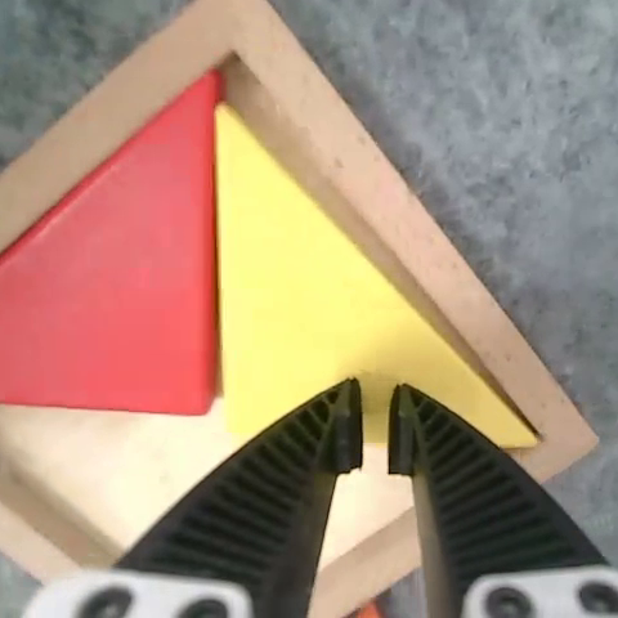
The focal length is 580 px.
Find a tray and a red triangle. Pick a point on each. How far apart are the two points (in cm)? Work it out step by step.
Tray: at (415, 245), depth ~ 11.9 cm
Red triangle: at (101, 296), depth ~ 11.8 cm
Difference in the image plane ~ 6.4 cm
Depth difference = 11.9 - 11.8 = 0.1 cm
Straight-line distance = sqrt(difference in the image plane**2 + depth difference**2) = sqrt(6.4**2 + 0.1**2) = 6.4 cm
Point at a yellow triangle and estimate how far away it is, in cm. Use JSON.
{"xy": [307, 283], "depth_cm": 12.2}
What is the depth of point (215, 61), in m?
0.105
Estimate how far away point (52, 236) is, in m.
0.113
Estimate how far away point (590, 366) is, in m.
0.138
